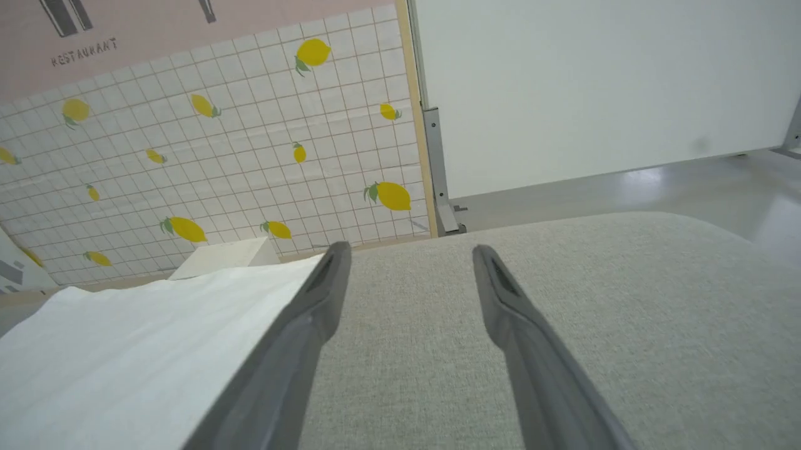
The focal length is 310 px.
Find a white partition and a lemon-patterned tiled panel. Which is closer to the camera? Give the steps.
White partition: pixel (594, 81), depth ≈ 83.3 cm
Lemon-patterned tiled panel: pixel (219, 157), depth ≈ 74.7 cm
Depths: 74.7 < 83.3
Closer to the camera: lemon-patterned tiled panel
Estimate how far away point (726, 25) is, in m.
0.752
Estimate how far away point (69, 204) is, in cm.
81.4
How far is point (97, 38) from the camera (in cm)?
61.1
